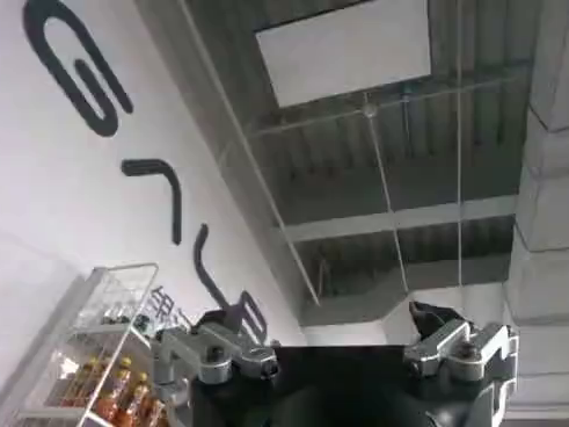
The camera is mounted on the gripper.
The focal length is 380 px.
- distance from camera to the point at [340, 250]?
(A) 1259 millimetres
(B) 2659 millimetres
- (B) 2659 millimetres
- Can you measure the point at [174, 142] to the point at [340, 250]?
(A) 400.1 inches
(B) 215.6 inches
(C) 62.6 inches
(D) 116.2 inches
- (C) 62.6 inches
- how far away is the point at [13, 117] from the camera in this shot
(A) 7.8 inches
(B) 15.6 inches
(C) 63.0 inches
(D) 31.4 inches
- (D) 31.4 inches
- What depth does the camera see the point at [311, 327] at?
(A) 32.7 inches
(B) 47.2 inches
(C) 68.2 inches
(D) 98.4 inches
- (D) 98.4 inches
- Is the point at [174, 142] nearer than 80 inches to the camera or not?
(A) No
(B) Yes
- (B) Yes
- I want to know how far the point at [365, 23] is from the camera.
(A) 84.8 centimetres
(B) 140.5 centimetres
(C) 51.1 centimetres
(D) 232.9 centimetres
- (B) 140.5 centimetres
